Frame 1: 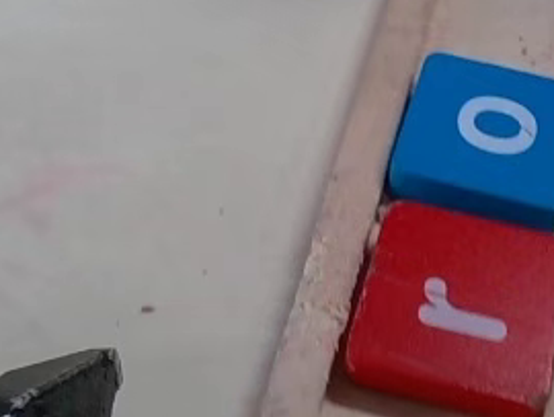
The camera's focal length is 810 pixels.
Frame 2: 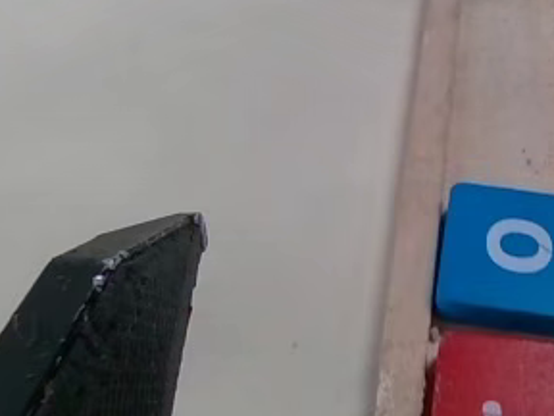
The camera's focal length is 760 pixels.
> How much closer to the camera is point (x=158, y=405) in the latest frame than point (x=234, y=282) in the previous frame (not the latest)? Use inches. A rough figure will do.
2in
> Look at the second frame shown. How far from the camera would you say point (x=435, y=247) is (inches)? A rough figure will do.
around 6in
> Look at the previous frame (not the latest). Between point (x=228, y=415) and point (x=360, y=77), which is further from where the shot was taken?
point (x=360, y=77)
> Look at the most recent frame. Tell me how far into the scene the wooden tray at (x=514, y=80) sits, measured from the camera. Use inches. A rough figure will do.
around 8in
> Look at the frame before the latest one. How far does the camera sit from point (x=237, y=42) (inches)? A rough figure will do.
around 7in
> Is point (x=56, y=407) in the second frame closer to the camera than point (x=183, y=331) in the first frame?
yes
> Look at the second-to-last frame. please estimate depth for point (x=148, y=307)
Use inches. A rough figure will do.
around 5in
